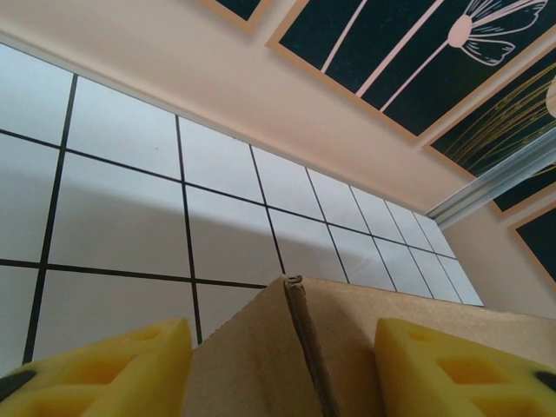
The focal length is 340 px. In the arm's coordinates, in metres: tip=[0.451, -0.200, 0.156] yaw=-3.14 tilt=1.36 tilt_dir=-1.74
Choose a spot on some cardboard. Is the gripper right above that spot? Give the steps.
Cardboard: pixel (298, 326)
Going straight down, the gripper lands at: (281, 335)
Gap right in the picture ≈ -0.002 m
Gap up in the picture ≈ -0.003 m
Picture right, in the arm's axes = (cos(yaw), sin(yaw)) = (cos(-3.14), sin(-3.14)) = (-1.000, -0.002)
Picture up, in the arm's axes = (-sin(yaw), cos(yaw)) = (0.002, -1.000)
Move = gap right × picture right + gap up × picture up = -0.002 × (-1.000, -0.002) + (-0.003) × (0.002, -1.000) = (0.002, 0.003) m
Goal = tip + move = (0.451, -0.200) + (0.002, 0.003) = (0.453, -0.197) m
Length of the move = √(0.002² + 0.003²) = 0.004 m
Lined up (within 0.02 m)? 0.004 < 0.02, so yes
